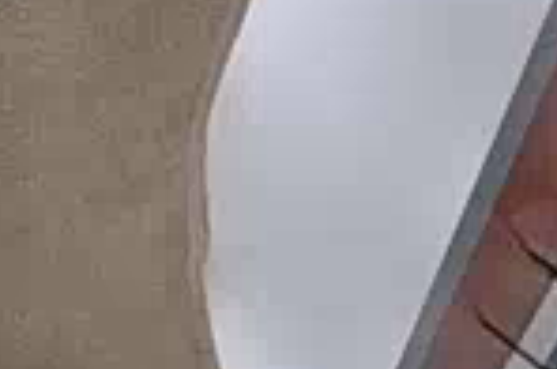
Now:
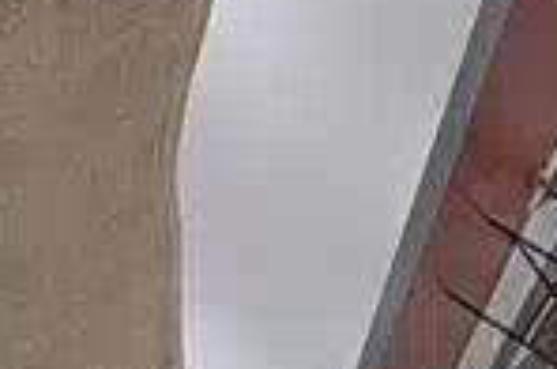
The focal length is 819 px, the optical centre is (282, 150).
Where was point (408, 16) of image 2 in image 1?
[455, 62]
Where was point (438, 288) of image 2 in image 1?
[473, 317]
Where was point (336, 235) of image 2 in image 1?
[369, 271]
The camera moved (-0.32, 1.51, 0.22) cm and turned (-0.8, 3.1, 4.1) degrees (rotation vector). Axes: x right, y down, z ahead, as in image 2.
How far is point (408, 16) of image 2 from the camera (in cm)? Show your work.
Match in image 1: (455, 62)
Lens distortion: small
With the camera's turn undone = (455, 62) rotated by (0.8, -3.1, -4.1) degrees = (402, 41)
Parallax in y = 41 - 16 = 25 px
Pixels from centre = 41 - 150 = -109 px
Depth = (focal length * move down - pixels from centre * move ahead) / parallax = (819 * 1.51 - (-109) * 0.22) / 25 = (1236.69 - (-23.98)) / 25 = 1260.67 / 25 = 50.4 cm
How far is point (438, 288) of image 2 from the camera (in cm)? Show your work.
Match in image 1: (473, 317)
Lens distortion: small
With the camera's turn undone = (473, 317) rotated by (0.8, -3.1, -4.1) degrees = (437, 291)
Parallax in y = 291 - 288 = 3 px, too small to triangulate
Depth by eye ~ 365.0 cm
